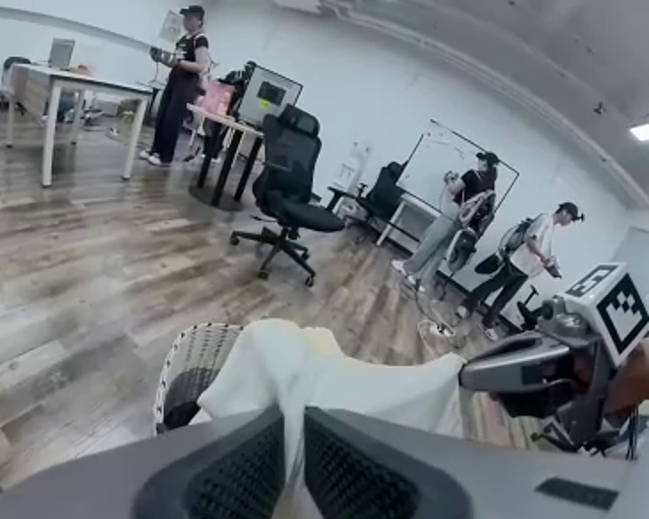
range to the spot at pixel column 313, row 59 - 3.79 meters
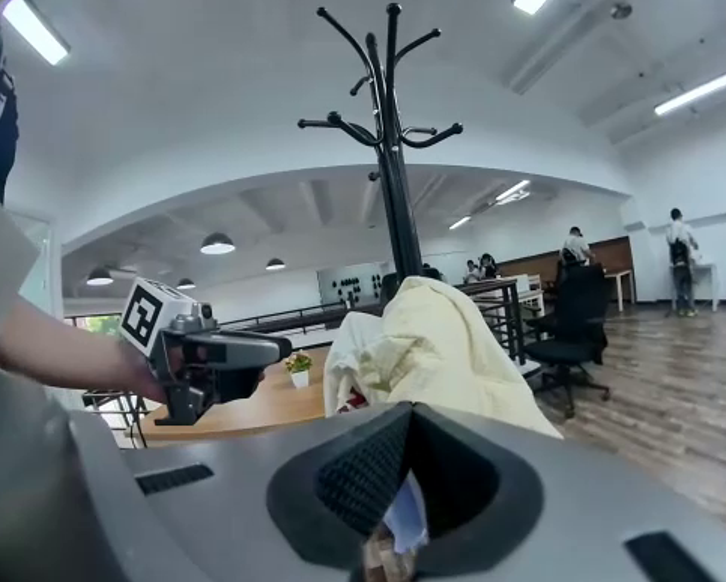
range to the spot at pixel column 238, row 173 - 1.69 meters
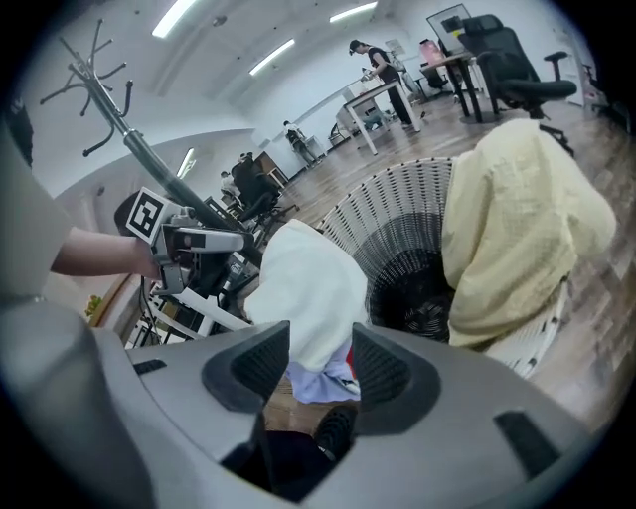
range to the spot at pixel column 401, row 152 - 1.32 meters
